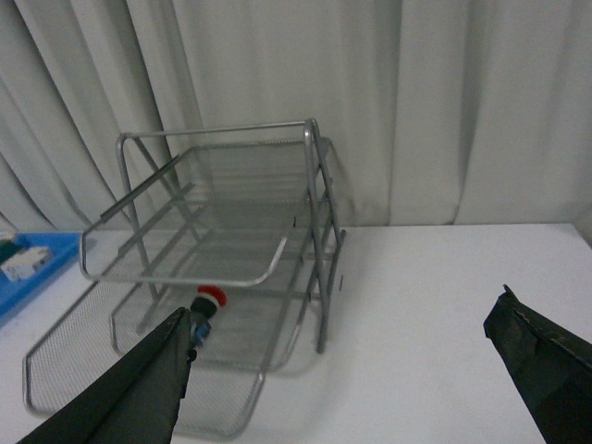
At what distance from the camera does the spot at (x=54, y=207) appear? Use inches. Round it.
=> Around 32 inches.
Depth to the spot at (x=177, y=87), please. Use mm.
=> Estimated at 577 millimetres.
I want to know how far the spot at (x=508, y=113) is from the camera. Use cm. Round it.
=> Looks like 52 centimetres.
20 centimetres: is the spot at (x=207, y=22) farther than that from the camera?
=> yep
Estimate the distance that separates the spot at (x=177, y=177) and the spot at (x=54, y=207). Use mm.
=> roughly 342 millimetres
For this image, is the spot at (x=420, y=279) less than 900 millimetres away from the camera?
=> yep
